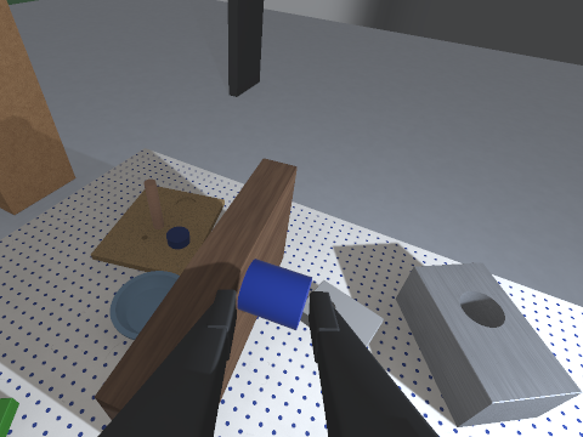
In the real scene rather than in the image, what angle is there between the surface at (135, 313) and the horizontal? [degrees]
0°
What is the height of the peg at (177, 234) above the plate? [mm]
10 mm
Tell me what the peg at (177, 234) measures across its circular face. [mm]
24 mm
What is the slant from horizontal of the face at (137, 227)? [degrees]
0°
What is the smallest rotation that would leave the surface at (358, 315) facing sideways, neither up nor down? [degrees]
90°
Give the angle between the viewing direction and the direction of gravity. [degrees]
48°
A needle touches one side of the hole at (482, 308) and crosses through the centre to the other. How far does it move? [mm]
34 mm
